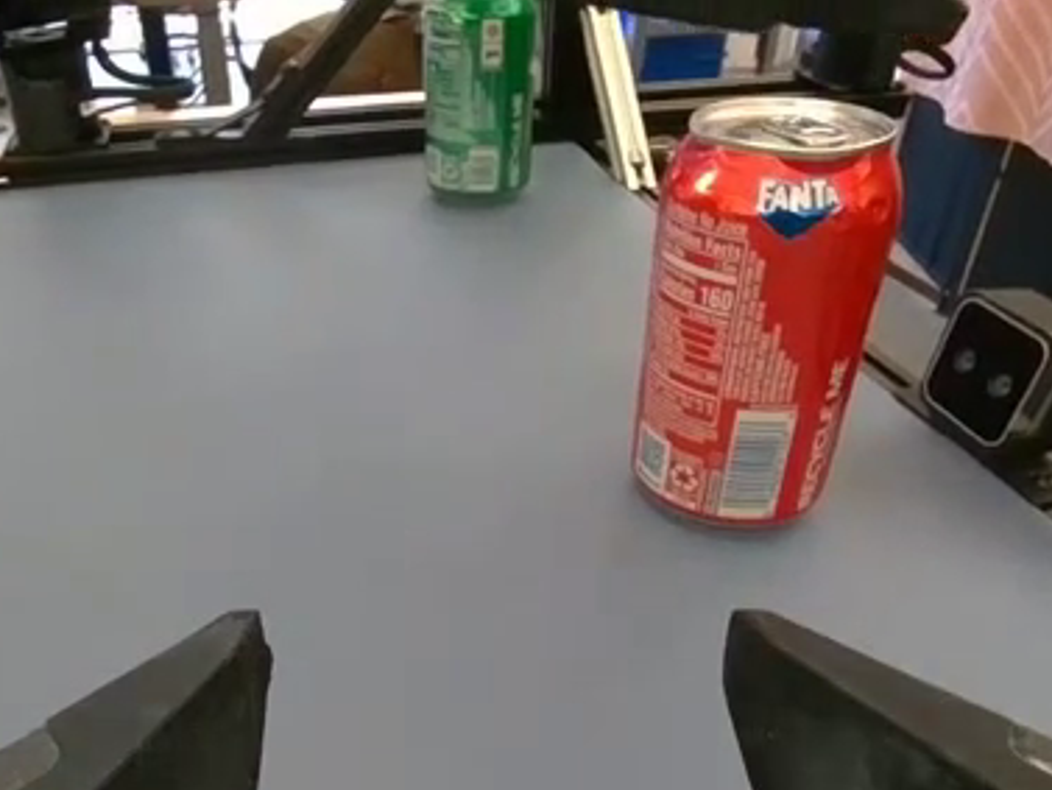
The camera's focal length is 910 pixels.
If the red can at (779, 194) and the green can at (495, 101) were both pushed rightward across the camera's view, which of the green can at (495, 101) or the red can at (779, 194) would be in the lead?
The red can
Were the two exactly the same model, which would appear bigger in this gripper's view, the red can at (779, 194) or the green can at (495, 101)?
The red can
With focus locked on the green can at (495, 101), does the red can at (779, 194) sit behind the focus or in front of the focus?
In front of the focus
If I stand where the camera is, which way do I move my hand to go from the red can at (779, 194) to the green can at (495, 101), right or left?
Left
